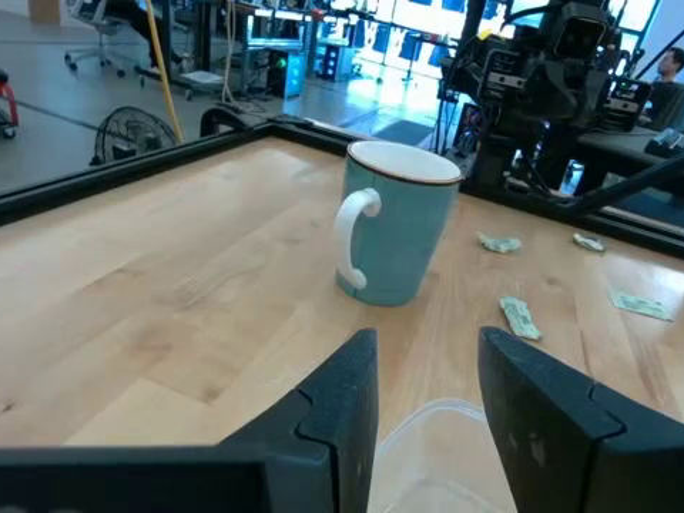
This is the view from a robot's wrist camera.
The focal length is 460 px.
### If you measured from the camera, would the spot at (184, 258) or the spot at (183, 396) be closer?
The spot at (183, 396).

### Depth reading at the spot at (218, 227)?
47.2cm.

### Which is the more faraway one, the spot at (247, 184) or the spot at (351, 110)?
The spot at (351, 110).

